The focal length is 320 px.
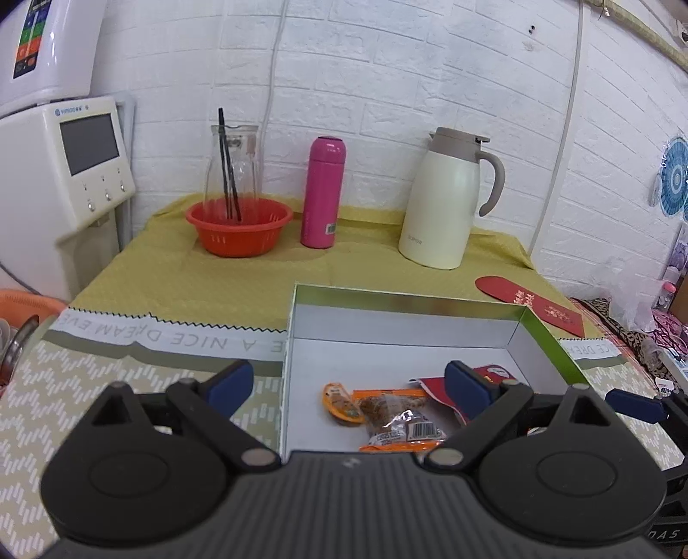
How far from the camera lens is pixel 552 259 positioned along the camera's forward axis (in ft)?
2.470

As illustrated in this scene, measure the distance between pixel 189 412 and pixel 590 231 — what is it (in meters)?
0.987

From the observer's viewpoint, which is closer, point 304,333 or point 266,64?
point 304,333

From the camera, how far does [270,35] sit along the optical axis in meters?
0.438

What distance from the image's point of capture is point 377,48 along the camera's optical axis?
477 millimetres

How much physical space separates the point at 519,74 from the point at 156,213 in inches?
32.47

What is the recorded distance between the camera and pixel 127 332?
11.16 inches

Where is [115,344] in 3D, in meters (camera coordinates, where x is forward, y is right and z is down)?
(0.264, -0.253, 0.062)

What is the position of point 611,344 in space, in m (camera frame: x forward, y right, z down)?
(0.424, 0.453, 0.103)

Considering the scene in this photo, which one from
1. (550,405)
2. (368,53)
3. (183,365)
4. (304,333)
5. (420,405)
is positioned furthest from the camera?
(368,53)

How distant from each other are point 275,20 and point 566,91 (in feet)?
2.151

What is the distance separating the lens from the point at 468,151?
0.492 meters

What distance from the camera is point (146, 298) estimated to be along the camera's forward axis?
34.4 centimetres

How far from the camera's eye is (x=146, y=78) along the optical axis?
0.429m

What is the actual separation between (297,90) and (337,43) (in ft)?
0.392

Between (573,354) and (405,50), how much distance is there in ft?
1.974

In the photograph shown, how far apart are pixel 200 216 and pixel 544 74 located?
0.775 m

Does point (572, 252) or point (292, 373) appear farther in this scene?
point (572, 252)

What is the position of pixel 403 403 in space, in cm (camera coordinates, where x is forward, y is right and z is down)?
(22.5, 3.7, 8.8)

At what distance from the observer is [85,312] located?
29.1cm

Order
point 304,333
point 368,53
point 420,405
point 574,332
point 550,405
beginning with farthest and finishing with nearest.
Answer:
point 368,53
point 574,332
point 304,333
point 420,405
point 550,405

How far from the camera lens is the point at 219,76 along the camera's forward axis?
464 mm

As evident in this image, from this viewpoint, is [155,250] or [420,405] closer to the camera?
[420,405]
